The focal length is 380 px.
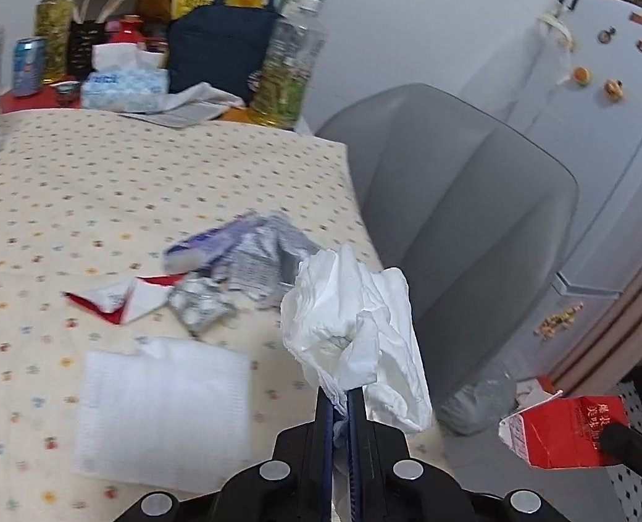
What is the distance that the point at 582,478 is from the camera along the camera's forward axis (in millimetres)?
1037

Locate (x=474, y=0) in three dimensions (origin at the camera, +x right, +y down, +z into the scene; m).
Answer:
(0.430, -0.778, 0.851)

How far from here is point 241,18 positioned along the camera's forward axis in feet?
1.81

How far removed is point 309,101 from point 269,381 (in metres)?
0.93

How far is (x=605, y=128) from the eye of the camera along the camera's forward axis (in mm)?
757

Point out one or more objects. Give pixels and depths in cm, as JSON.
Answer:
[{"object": "navy bag", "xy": [220, 54], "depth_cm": 57.5}, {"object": "crumpled silvery wrapper", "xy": [244, 252], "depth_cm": 26.7}, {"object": "carton", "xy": [565, 431], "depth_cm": 15.8}, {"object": "flat white napkin", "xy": [164, 419], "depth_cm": 19.0}, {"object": "crumpled white tissue", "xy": [358, 320], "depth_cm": 13.0}]

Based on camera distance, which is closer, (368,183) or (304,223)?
(304,223)

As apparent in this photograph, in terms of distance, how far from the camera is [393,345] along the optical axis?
0.13 meters

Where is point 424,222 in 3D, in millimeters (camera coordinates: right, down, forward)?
(175, -67, 631)

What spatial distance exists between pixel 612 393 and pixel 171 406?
7.194 feet

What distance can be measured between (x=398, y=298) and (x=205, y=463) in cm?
13.6

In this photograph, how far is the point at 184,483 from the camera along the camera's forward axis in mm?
164

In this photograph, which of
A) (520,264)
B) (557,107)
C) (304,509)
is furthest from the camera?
(557,107)

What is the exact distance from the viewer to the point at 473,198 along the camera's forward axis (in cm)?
57.1

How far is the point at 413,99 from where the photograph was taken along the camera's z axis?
0.63 m

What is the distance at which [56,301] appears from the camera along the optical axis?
22.3cm

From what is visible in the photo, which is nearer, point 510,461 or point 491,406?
point 491,406

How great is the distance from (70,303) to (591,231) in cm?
107.1
